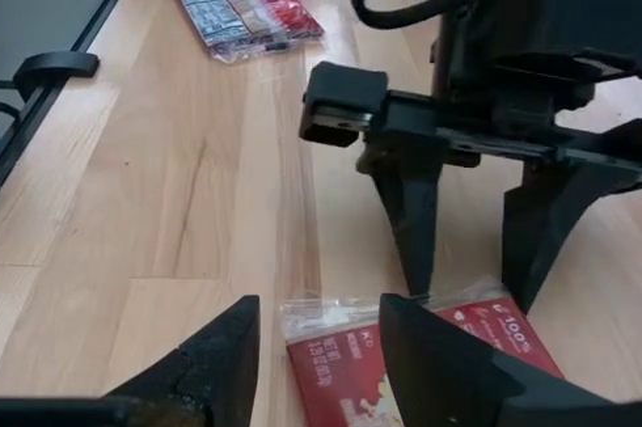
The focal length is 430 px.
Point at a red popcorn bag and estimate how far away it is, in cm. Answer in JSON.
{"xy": [246, 28], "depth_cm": 36.0}
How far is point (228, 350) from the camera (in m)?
0.072
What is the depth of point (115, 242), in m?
0.220
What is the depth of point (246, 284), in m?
0.206
